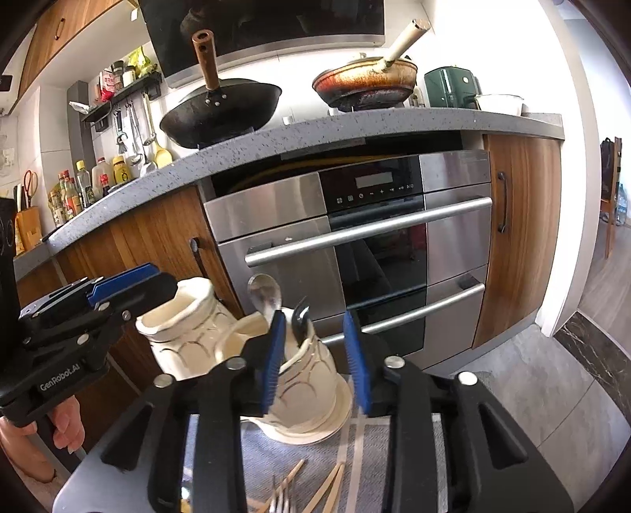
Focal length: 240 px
How far away from the viewer does the black spoon at [301, 318] sit? A rough figure will do. -> Roughly 18 cm.
which is nearer, the white holder at [304, 379] or point [338, 291] -> That would be the white holder at [304, 379].
Distance from camera: which is greater, the metal spoon at [265, 296] or point [458, 155]? -> point [458, 155]
From where the camera is, is the grey striped cloth at [355, 446] the more distant one compared to point [428, 84]? -> No
